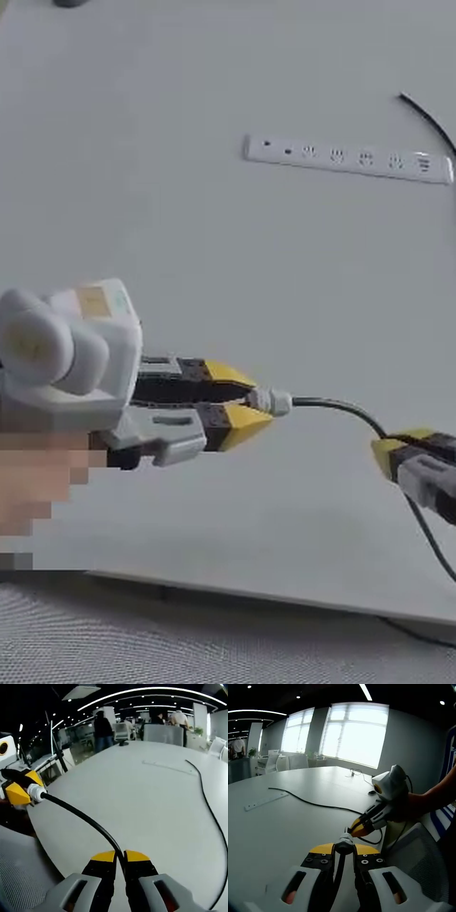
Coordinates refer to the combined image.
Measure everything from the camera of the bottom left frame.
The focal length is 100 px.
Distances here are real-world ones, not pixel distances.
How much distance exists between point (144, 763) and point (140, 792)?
0.842ft

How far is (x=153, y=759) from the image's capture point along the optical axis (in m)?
0.53

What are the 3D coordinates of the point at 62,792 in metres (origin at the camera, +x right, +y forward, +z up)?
(-0.248, 0.435, 0.030)

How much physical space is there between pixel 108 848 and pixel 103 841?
2.2 cm

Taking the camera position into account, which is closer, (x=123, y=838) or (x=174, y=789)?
(x=123, y=838)

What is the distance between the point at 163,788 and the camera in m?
0.32

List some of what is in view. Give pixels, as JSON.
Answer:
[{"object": "gland", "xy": [35, 793]}, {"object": "cable", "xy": [88, 819]}]

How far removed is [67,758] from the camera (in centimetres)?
175.6

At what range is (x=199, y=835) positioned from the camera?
0.553 ft

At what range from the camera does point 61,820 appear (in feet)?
0.98

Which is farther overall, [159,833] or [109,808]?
[109,808]

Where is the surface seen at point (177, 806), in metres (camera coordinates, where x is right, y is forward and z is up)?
(0.188, 0.252, -0.024)

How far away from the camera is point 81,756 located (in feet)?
11.86

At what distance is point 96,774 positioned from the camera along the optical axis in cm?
49.4

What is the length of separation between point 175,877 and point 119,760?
609 millimetres

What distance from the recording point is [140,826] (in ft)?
0.77

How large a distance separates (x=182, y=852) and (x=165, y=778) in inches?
11.67

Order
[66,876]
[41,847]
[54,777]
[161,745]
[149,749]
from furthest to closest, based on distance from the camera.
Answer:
[54,777], [161,745], [149,749], [41,847], [66,876]
